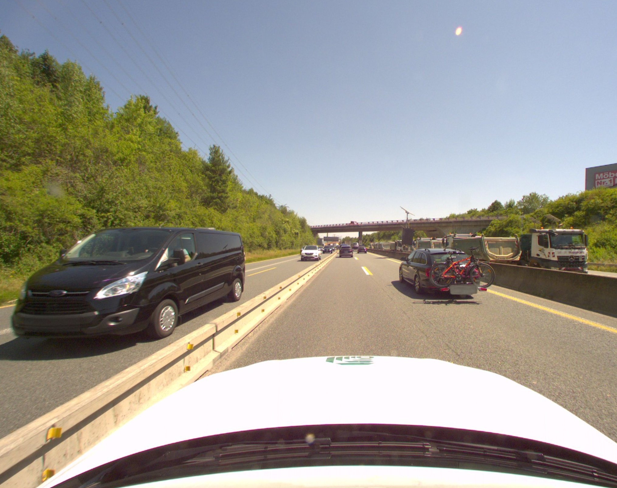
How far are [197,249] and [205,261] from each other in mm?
308

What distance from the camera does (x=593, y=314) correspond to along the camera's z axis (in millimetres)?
5668

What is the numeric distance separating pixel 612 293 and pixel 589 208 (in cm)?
5019

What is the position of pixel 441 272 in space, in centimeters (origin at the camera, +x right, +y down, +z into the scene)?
(363, 76, 765)

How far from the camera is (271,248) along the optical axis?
5151 cm

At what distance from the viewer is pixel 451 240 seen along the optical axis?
82.0ft

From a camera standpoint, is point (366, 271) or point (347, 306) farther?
point (366, 271)

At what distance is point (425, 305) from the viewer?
278 inches

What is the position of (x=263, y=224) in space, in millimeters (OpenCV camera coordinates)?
(-6727, -2927, 47539)

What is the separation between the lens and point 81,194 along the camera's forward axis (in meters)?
16.9

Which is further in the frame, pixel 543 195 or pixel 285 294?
pixel 543 195

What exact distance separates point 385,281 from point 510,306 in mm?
5688

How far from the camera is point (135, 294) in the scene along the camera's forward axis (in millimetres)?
5821

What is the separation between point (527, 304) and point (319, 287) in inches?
262

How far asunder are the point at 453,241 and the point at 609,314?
19.7 m

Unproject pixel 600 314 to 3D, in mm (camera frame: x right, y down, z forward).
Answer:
(6299, 1514, 5619)

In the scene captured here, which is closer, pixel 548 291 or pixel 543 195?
pixel 548 291

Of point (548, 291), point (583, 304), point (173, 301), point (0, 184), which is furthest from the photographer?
point (0, 184)

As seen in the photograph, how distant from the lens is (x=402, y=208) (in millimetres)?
34843

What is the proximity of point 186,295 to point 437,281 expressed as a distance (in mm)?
5876

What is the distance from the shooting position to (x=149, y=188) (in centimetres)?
2256

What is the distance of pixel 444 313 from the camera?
6.77 m

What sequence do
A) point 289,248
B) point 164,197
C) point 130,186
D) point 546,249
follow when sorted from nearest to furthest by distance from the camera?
1. point 546,249
2. point 130,186
3. point 164,197
4. point 289,248
